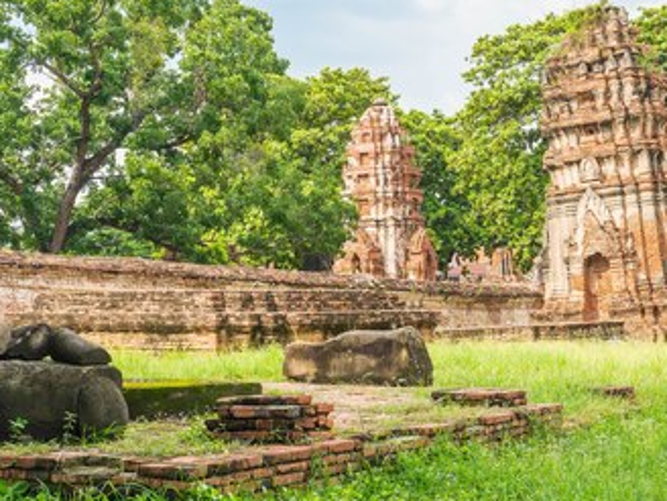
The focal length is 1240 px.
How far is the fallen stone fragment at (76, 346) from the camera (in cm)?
757.8
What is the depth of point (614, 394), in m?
11.156
